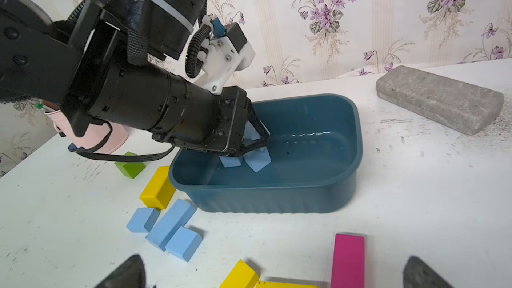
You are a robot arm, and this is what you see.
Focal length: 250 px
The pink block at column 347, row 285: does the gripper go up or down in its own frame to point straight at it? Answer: Down
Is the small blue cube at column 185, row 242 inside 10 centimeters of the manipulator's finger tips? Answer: No
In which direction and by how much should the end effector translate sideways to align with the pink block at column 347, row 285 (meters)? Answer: 0.063 meters right
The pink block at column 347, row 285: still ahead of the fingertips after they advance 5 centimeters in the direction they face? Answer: Yes
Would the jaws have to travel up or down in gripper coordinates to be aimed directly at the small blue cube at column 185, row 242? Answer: Down
